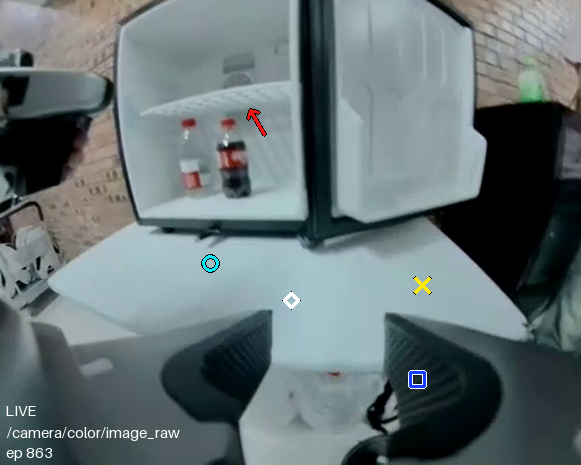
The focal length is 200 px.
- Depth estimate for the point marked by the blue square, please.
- 48 mm.
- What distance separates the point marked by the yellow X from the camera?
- 218 mm.
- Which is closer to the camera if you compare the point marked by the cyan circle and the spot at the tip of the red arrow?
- The point marked by the cyan circle.
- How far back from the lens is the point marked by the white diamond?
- 236 mm.
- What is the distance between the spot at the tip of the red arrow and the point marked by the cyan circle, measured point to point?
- 387 mm.
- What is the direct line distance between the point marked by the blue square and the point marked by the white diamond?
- 196 mm.
